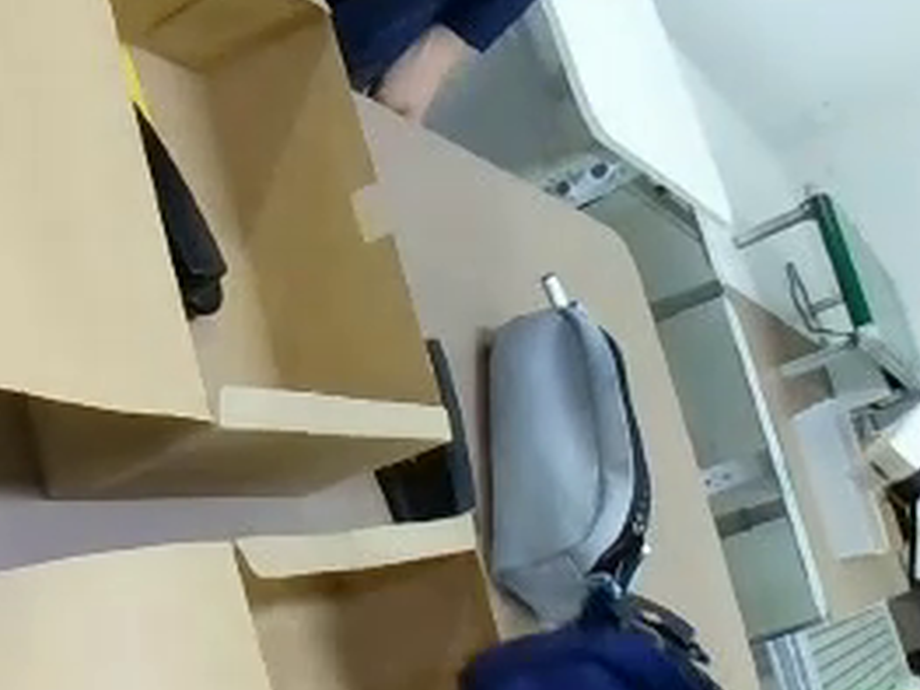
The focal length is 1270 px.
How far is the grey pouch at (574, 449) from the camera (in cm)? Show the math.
Actual size ~ 9.6 cm
Edge pixels: (492, 451), (643, 448)
Size in pixels = sqrt((643 - 492)**2 + (451 - 448)**2) = 151 px
Depth = focal length * actual size / size in pixels = 1270 * 9.6 / 151 = 80.7 cm
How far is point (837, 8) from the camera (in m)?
2.82
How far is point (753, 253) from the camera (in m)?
2.63
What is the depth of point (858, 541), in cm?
262.1
